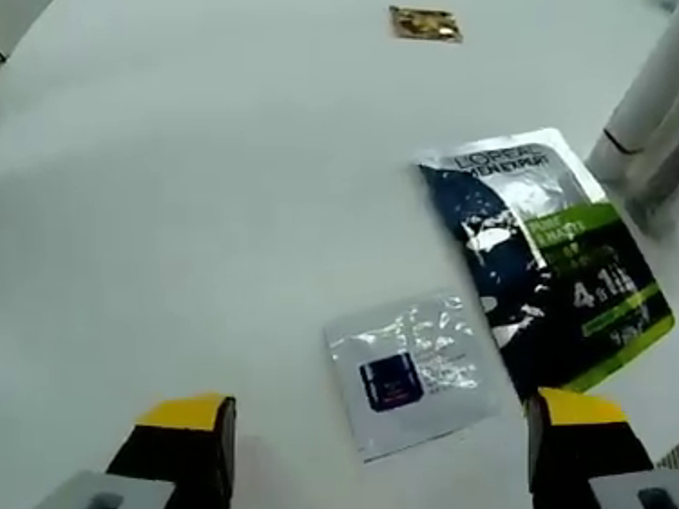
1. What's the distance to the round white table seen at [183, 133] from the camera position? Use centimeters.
The camera is 22.8 cm from the round white table seen at [183, 133].
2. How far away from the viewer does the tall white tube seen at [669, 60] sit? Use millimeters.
Somewhere near 127 mm.
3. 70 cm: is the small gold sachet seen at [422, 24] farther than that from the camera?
Nope
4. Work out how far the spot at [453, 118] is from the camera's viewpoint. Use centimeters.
Estimated at 23.7 cm.
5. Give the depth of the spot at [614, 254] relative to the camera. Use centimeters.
I'd say 18.2 cm.
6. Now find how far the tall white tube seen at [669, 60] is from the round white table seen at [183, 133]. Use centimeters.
approx 29.8 cm
